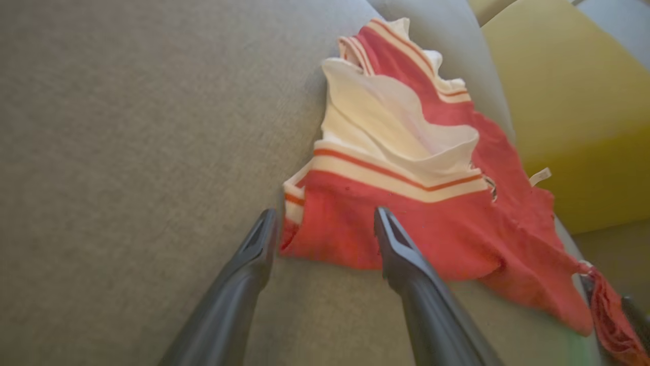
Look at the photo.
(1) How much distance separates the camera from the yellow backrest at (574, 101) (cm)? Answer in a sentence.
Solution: The range from the camera to the yellow backrest at (574, 101) is 66.4 centimetres.
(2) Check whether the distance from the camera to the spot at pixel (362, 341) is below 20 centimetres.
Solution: yep
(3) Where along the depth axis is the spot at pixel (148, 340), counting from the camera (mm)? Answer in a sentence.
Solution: The spot at pixel (148, 340) lies at roughly 84 millimetres from the camera.
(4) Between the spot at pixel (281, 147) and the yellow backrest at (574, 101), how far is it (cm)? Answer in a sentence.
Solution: The distance separating the yellow backrest at (574, 101) and the spot at pixel (281, 147) is roughly 92.8 centimetres.
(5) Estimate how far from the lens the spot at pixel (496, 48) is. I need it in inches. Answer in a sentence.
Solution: The distance between the lens and the spot at pixel (496, 48) is 42.3 inches.
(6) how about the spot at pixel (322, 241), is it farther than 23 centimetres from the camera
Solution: nope
